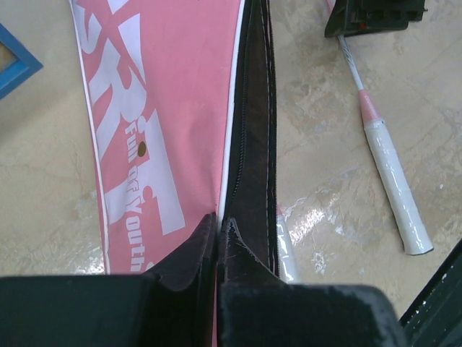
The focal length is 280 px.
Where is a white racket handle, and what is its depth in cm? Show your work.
Pixel: (416, 240)
Opposite edges: (369, 121), (421, 254)
Size in the image = sqrt((421 - 369)**2 + (254 - 121)**2) = 143 px
Physical size ~ 16.9 cm
Depth = focal length * physical size / size in the image = 280 * 16.9 / 143 = 33.1 cm
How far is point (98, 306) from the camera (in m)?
0.031
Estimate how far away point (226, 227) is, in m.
0.122
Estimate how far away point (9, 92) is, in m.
0.311
